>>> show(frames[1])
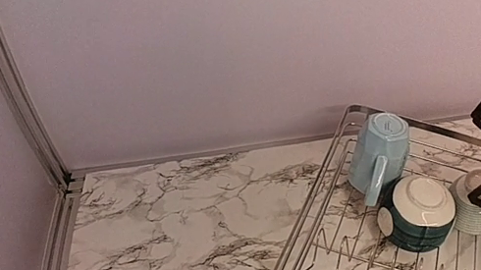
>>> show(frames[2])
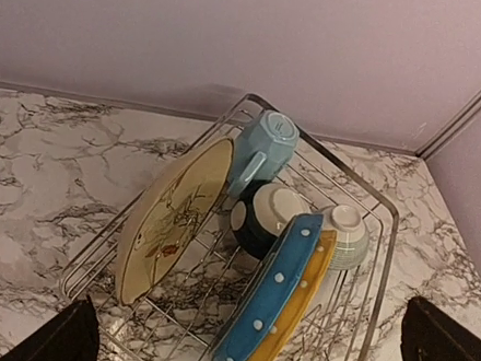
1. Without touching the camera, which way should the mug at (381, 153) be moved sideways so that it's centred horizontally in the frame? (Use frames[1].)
left
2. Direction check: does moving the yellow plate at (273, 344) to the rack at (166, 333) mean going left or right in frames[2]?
left
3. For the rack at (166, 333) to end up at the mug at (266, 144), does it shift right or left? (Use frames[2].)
right
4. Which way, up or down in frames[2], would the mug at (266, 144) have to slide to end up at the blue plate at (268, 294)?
down
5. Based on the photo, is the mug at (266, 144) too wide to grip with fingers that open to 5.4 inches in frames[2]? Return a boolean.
False
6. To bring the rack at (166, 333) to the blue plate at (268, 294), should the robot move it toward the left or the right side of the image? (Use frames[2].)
right
